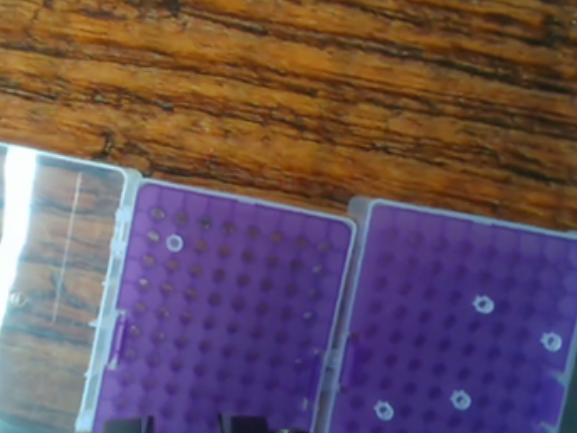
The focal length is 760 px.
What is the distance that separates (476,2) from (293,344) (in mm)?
158

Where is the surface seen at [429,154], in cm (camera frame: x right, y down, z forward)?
(5.8, -2.6, 32.4)

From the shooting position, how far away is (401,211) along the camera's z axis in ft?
0.919

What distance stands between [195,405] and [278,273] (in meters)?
0.058

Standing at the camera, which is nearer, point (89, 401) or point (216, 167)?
point (89, 401)

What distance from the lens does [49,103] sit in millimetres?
308

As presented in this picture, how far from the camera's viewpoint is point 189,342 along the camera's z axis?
277 mm

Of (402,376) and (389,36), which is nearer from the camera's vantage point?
(402,376)

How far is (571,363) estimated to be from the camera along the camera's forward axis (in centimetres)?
29.1

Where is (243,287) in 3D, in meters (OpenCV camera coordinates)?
(-0.017, 0.026, 0.278)

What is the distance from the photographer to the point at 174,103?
1.029 ft

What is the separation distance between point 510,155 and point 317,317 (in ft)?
0.366

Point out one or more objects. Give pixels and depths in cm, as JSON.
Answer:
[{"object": "racks", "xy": [2, 310], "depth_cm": 31.2}]

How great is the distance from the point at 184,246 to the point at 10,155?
9.2cm

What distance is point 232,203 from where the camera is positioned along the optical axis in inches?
10.85

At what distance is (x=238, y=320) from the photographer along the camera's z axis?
279 millimetres

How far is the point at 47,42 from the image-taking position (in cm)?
30.6

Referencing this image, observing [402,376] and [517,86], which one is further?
[517,86]
